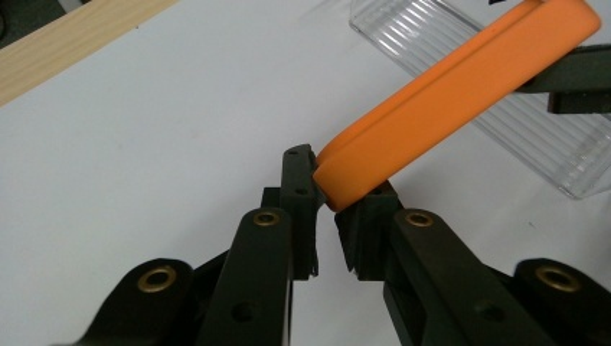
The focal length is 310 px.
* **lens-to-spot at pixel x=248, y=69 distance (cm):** 29
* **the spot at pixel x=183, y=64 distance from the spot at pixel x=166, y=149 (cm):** 9
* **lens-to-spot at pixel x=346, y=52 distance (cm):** 30
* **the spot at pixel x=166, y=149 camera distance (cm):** 26
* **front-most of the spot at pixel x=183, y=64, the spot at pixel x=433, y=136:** spot at pixel x=433, y=136
